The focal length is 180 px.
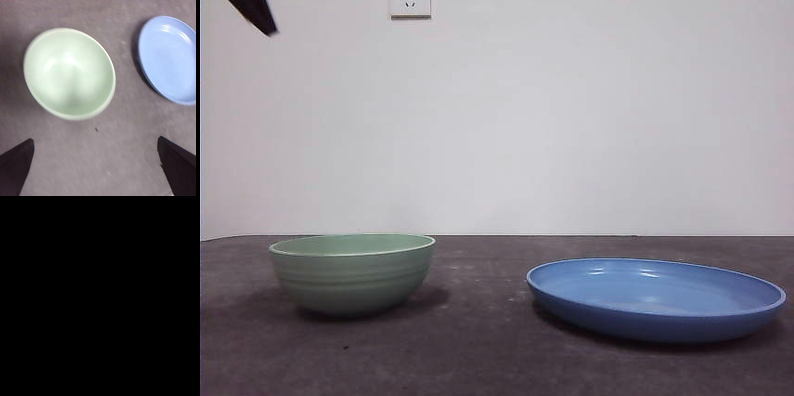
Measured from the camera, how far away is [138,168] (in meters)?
0.34

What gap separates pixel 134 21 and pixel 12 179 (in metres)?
0.40

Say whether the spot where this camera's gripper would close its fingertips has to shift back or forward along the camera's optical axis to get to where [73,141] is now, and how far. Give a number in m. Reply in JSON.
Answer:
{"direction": "forward", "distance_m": 0.181}

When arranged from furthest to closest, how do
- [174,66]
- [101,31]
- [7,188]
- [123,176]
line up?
1. [174,66]
2. [101,31]
3. [123,176]
4. [7,188]

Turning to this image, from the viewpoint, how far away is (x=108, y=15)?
1.283 ft

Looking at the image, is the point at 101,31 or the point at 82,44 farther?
the point at 101,31

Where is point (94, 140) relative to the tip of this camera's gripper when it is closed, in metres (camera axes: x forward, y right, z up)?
(0.195, -0.005, -0.044)

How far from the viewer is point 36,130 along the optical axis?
287mm

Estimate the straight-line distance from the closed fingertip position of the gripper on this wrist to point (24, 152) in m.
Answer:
0.04

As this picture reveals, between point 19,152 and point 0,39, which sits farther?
point 0,39

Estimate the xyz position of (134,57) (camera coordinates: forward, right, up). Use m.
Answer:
(0.391, 0.077, 0.085)

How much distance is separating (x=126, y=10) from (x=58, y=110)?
0.28 metres

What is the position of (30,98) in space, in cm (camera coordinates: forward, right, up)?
(29.5, -10.7, 0.0)

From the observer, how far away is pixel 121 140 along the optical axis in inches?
13.25

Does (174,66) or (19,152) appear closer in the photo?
(19,152)

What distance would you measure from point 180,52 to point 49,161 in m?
0.37

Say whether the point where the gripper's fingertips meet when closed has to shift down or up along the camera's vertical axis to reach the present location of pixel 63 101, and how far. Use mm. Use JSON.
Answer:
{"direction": "up", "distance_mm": 24}

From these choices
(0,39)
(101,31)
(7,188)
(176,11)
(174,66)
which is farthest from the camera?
(176,11)

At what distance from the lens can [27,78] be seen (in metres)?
0.25

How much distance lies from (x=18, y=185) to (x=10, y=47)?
25.7cm

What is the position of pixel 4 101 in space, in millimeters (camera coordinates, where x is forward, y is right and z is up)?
(279, -140, -6)

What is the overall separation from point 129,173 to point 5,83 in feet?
0.84

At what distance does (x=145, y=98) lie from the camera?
0.38 m

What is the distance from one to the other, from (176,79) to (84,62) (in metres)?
0.22

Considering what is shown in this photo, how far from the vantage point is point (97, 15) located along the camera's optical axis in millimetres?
381

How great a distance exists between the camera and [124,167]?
0.33 meters

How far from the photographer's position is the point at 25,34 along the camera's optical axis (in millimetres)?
315
